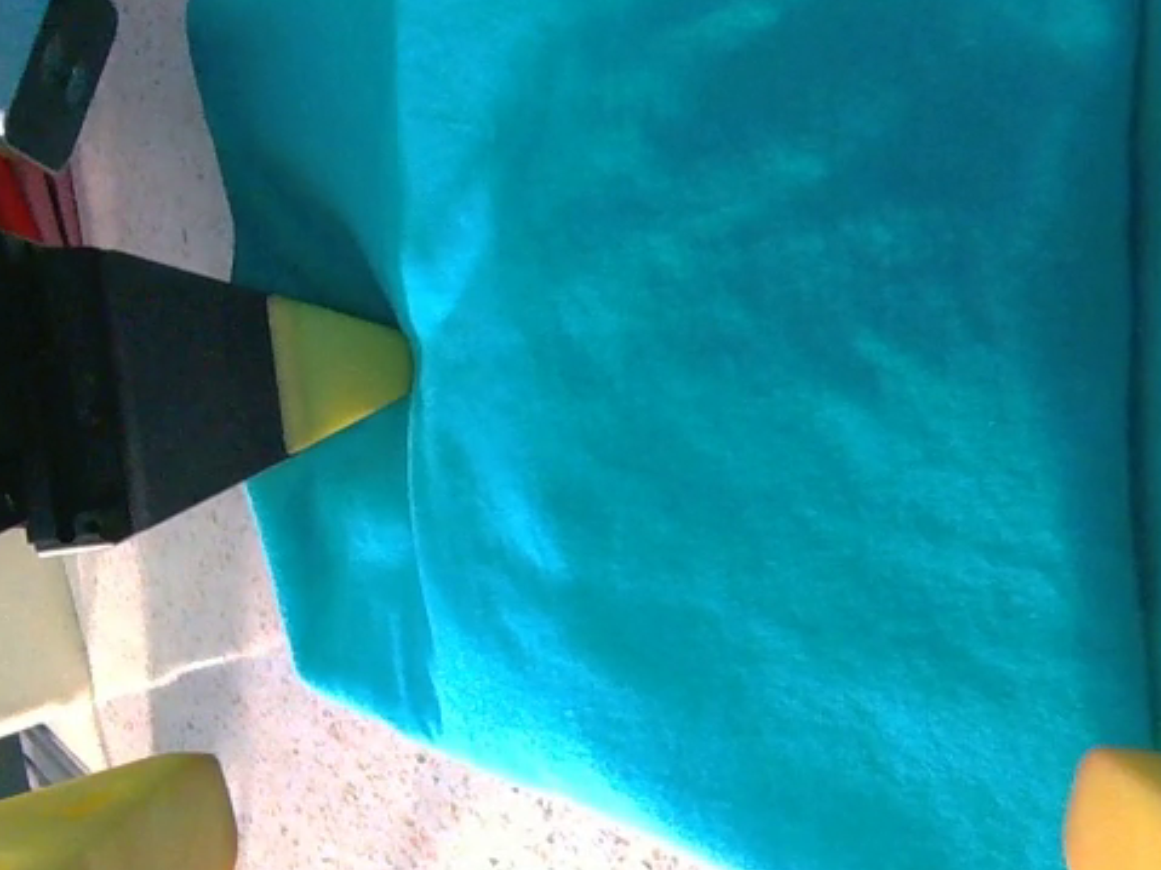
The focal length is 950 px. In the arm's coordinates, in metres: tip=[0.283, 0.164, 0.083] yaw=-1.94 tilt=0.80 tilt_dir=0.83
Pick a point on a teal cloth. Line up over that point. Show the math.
Teal cloth: pixel (815, 493)
Where the gripper would land: (936, 632)
Gap right in the image ~ -0.021 m
Gap up in the image ~ 0.018 m
Image right, in the arm's axes = (cos(yaw), sin(yaw)) = (cos(-1.94), sin(-1.94)) = (-0.361, -0.933)
Image up, in the arm's axes = (-sin(yaw), cos(yaw)) = (0.933, -0.361)
Move = gap right * image right + gap up * image up = -0.021 * (-0.361, -0.933) + 0.018 * (0.933, -0.361) = (0.024, 0.013) m
Goal = tip + move = (0.283, 0.164) + (0.024, 0.013) = (0.307, 0.177) m
Distance to move = sqrt(0.024**2 + 0.013**2) = 0.027 m
Lined up already (within 0.02 m)? 0.027 >= 0.02, so no
